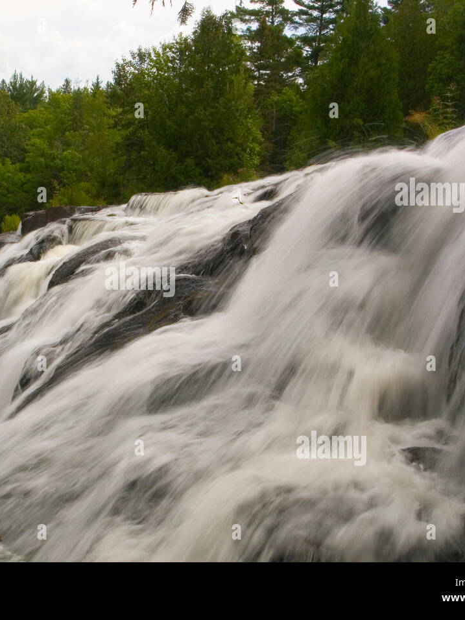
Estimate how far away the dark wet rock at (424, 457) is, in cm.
567.2
